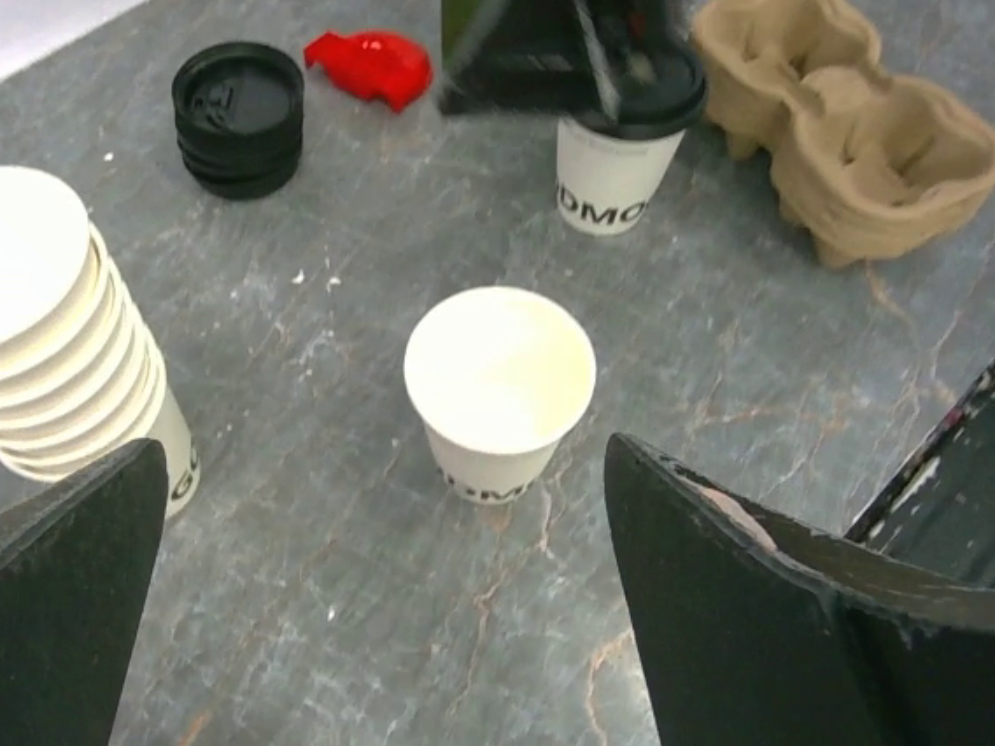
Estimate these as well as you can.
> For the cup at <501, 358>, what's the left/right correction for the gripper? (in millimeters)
About 58 mm to the right, I think.
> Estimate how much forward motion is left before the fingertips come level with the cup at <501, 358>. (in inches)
Around 6.3 in to go.
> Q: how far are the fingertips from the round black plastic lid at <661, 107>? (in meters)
About 0.352 m straight-line.
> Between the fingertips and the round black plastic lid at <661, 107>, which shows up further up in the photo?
In the photo, the round black plastic lid at <661, 107> appears further up.
